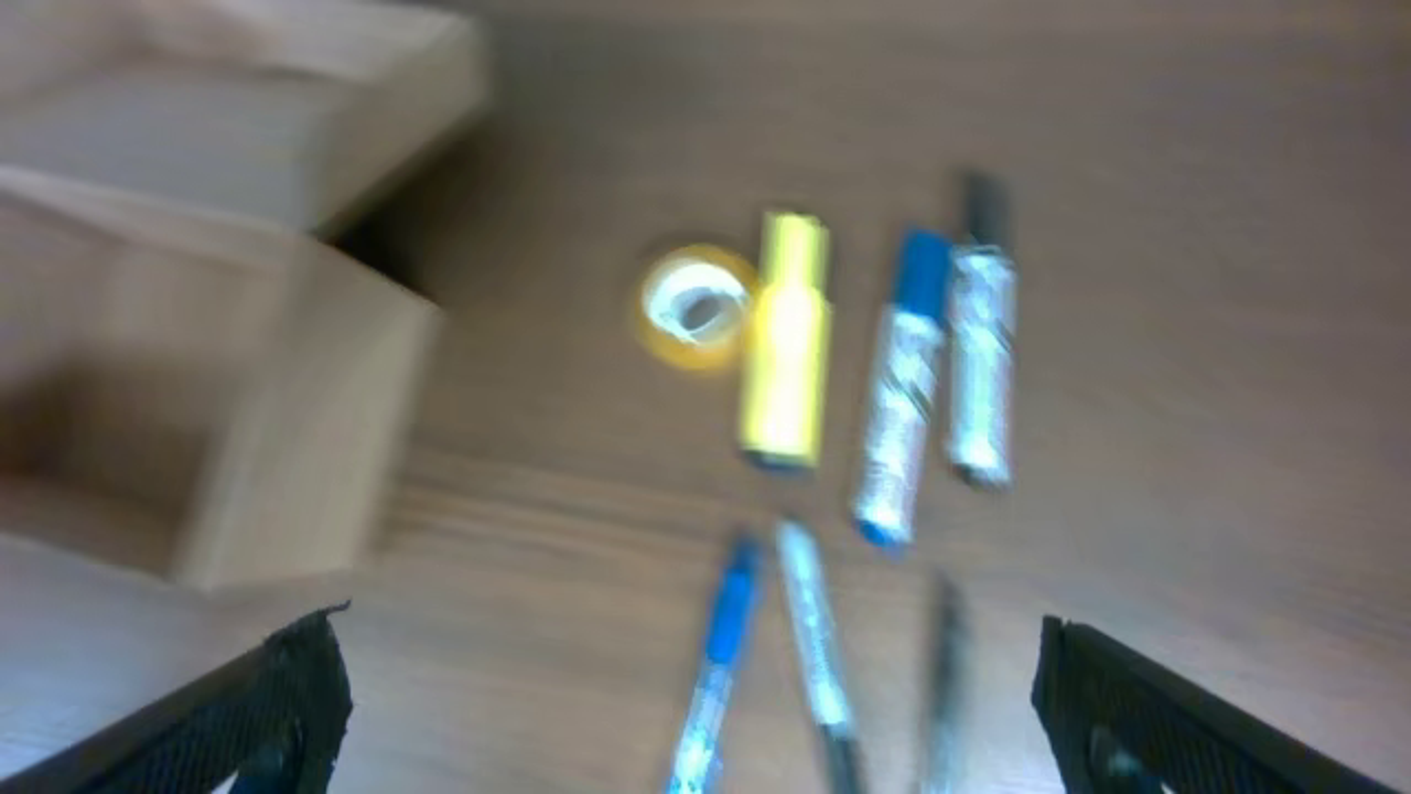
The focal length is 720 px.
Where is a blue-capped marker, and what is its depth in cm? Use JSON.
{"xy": [913, 323], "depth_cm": 31.6}
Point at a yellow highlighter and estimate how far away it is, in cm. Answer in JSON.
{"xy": [785, 356], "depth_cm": 31.9}
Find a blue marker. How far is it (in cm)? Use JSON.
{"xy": [697, 762], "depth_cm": 31.7}
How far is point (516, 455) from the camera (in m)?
0.345
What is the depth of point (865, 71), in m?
0.349
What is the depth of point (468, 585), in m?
0.340
